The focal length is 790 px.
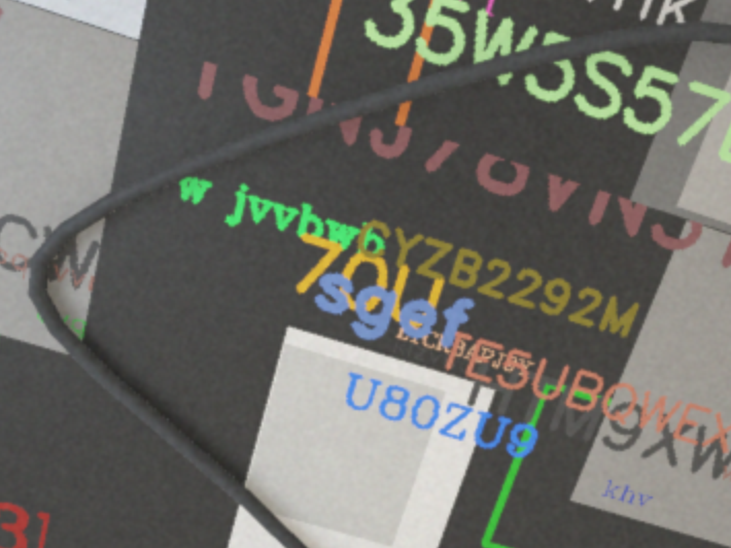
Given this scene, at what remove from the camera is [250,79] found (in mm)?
191

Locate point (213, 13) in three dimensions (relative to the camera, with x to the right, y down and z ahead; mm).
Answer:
(-34, -59, 188)

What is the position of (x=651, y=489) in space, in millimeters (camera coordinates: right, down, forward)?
(78, 59, 207)

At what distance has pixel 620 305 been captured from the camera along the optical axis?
19.5 centimetres

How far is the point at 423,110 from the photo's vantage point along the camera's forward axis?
18.8 centimetres

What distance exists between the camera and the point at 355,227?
0.198m

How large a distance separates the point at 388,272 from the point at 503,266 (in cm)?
2.9

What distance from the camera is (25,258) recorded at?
0.690 feet

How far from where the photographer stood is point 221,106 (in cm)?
19.4

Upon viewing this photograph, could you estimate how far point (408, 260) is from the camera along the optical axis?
19.8 cm

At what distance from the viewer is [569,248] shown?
0.631ft

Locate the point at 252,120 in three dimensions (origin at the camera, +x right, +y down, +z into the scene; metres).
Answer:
(-0.026, -0.036, 0.194)

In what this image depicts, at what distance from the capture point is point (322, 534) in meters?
0.223
